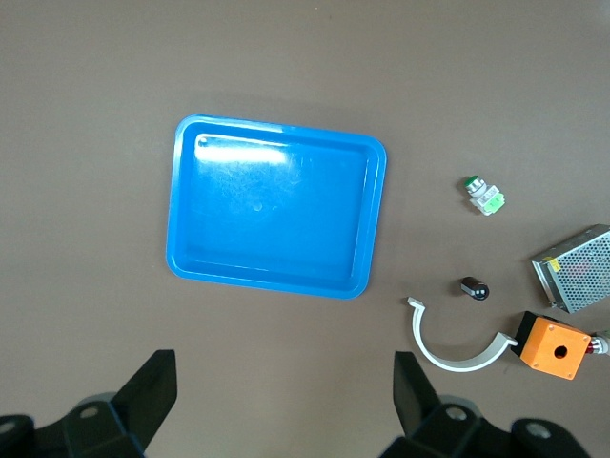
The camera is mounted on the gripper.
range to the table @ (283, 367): 65.2 centimetres
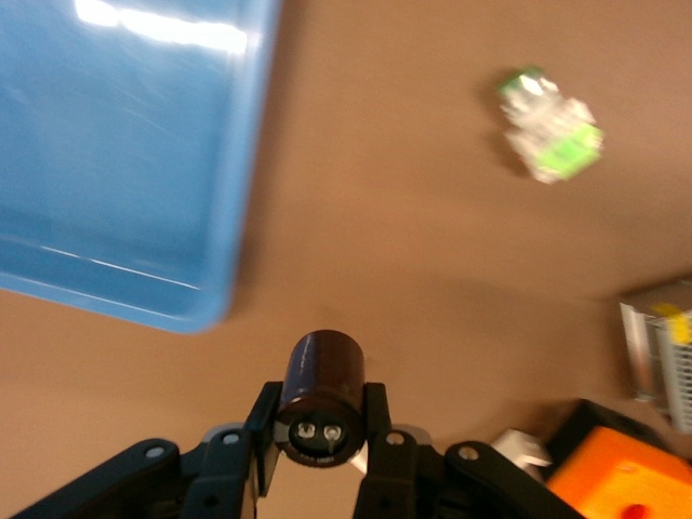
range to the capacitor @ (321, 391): 12.7 centimetres
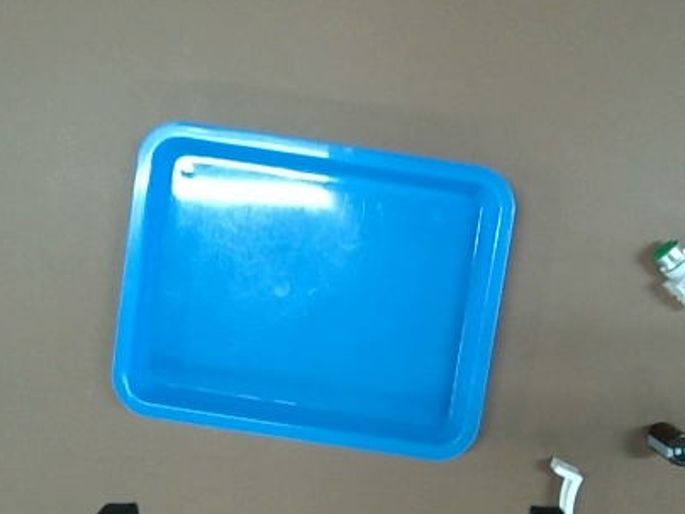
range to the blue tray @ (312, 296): 60.7 centimetres
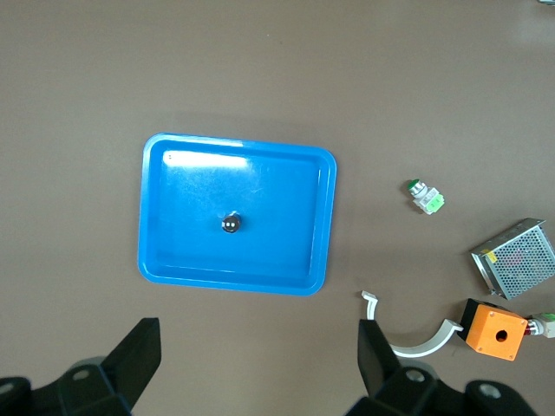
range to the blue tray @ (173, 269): 61.3 centimetres
